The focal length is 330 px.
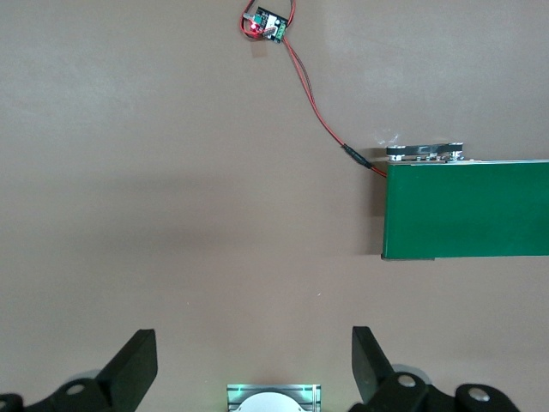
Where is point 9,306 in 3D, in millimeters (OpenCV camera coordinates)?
(-525, 191, 648)

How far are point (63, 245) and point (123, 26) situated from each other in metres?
0.395

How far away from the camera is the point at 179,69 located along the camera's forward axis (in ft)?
1.708

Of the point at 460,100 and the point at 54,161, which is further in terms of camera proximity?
the point at 54,161

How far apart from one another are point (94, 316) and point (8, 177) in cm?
29.8

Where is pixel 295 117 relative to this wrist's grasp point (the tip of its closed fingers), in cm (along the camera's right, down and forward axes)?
(4.0, -21.2, 37.3)

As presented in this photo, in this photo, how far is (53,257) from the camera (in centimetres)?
61.7

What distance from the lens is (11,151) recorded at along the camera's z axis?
56.3cm

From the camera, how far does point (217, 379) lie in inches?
26.93

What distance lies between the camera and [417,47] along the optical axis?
50.3cm

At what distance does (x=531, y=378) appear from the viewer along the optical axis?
2.173 ft

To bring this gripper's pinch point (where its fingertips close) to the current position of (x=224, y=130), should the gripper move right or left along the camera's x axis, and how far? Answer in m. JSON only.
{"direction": "left", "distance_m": 0.076}

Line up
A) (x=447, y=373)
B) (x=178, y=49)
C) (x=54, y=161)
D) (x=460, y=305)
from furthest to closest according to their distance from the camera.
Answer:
(x=447, y=373), (x=460, y=305), (x=54, y=161), (x=178, y=49)

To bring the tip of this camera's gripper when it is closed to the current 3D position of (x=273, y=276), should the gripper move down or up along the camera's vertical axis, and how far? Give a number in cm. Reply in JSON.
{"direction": "down", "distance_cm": 6.2}

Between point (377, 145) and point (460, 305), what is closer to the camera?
point (377, 145)

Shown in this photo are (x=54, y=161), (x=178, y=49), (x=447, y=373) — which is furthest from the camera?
(x=447, y=373)

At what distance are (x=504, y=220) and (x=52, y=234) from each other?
0.764 m

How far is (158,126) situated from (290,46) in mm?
247

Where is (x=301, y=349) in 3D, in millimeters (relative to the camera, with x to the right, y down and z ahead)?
(48, 278, 658)

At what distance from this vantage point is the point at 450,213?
0.501 metres

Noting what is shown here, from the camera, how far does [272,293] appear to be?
625mm

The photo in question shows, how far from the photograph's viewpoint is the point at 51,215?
59.4cm

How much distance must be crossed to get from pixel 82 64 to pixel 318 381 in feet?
2.364

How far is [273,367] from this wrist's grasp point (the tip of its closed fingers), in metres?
0.570

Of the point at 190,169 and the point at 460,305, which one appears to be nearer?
the point at 190,169

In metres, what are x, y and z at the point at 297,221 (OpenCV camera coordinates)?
(0.035, 0.020, 0.585)

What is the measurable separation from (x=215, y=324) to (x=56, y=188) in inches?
15.02
